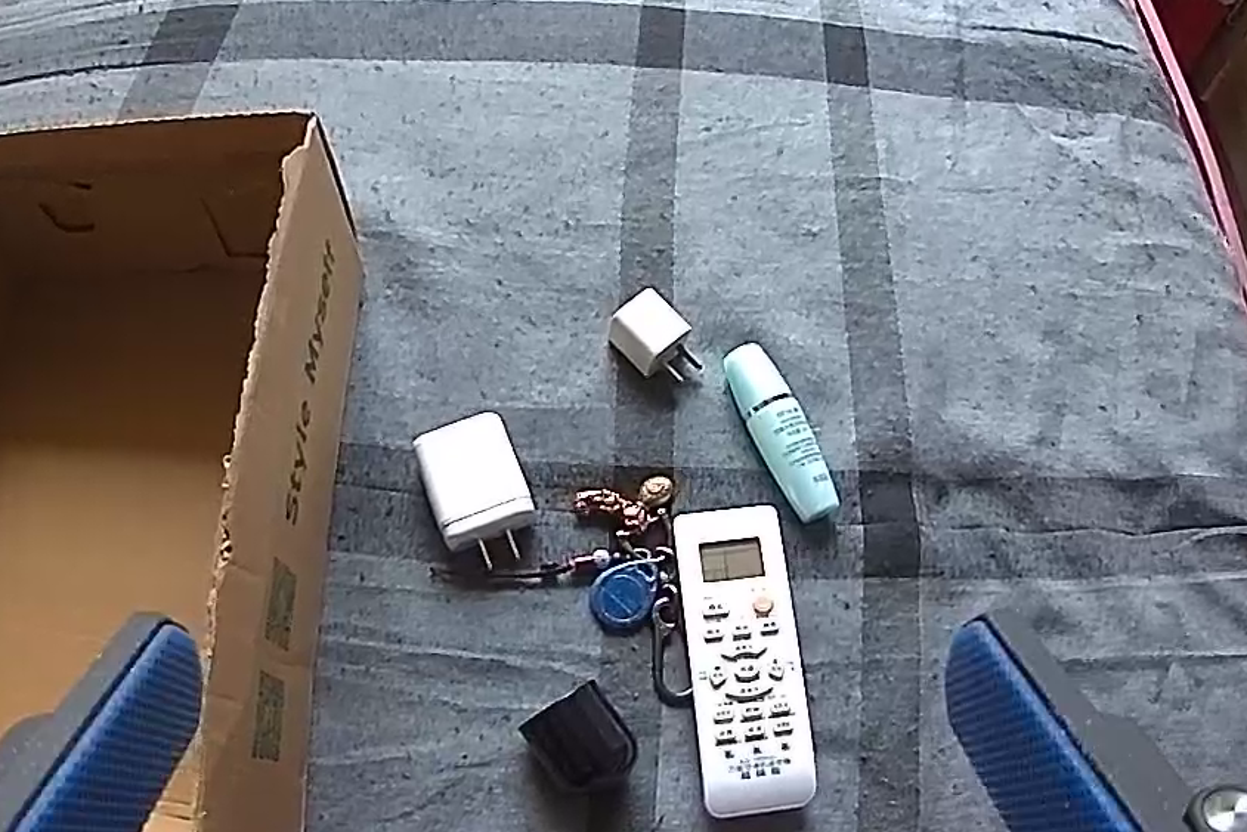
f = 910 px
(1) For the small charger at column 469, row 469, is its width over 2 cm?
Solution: yes
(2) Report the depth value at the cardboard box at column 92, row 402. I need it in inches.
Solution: About 16.9 in from the camera.
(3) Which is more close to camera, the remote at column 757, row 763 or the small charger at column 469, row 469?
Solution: Looks like the remote.
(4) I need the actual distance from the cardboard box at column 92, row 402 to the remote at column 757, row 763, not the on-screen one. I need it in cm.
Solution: My estimate is 36.8 cm.
